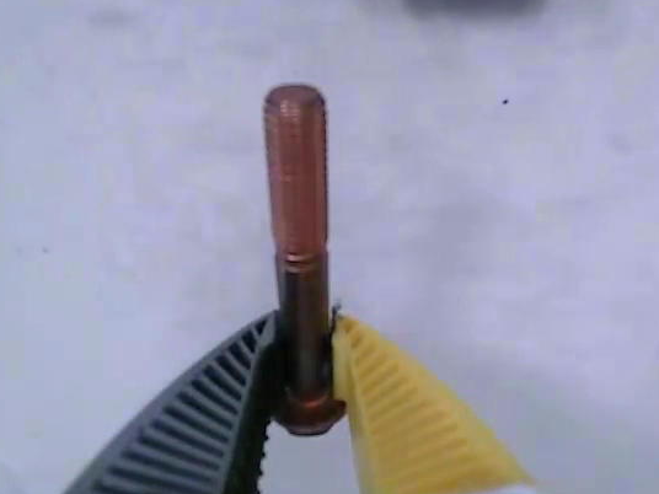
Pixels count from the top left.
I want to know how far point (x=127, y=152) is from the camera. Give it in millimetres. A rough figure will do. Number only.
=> 164
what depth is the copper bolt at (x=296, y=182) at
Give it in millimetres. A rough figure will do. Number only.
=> 99
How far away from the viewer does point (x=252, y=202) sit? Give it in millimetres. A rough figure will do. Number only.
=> 158
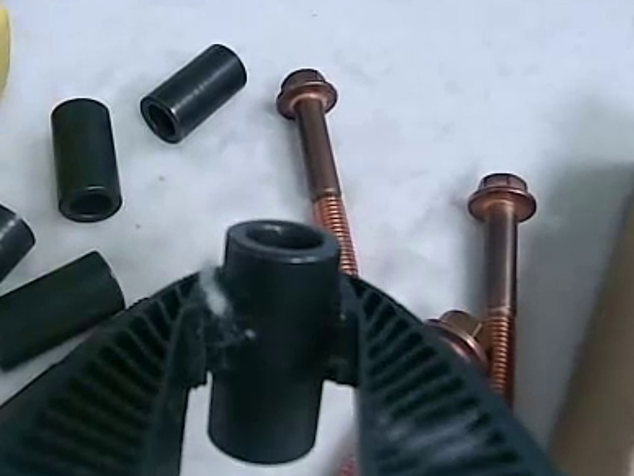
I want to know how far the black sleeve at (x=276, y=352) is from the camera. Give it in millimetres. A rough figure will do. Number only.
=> 124
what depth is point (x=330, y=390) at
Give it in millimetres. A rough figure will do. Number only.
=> 202
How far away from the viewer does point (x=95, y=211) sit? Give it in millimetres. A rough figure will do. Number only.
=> 210
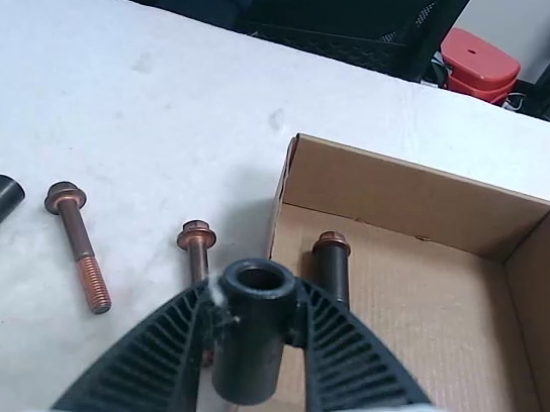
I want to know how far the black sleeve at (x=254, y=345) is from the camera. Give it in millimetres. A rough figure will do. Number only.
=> 121
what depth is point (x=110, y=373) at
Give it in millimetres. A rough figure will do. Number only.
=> 92
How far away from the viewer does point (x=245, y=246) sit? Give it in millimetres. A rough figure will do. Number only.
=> 305
